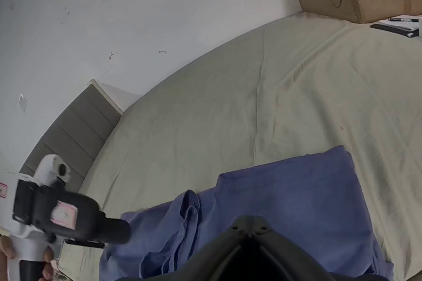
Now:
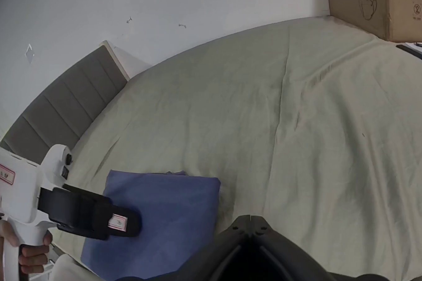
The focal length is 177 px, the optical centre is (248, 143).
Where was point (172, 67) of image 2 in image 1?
[159, 95]
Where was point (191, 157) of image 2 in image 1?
[181, 181]
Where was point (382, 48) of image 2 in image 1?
[355, 32]
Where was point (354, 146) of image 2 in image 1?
[334, 141]
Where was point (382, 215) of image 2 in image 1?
[372, 209]
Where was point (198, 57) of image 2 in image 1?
[181, 80]
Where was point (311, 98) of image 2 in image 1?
[286, 101]
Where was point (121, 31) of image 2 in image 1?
[106, 67]
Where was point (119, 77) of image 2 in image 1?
[112, 112]
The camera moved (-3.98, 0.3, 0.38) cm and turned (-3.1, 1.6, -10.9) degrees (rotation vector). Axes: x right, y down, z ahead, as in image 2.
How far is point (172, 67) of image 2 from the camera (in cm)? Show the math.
Same point in image 1: (159, 95)
Lens distortion: too large to triangulate
Depth ≈ 78.7 cm
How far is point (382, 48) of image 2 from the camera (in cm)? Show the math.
Same point in image 1: (355, 32)
Lens distortion: too large to triangulate
Depth ≈ 39.7 cm
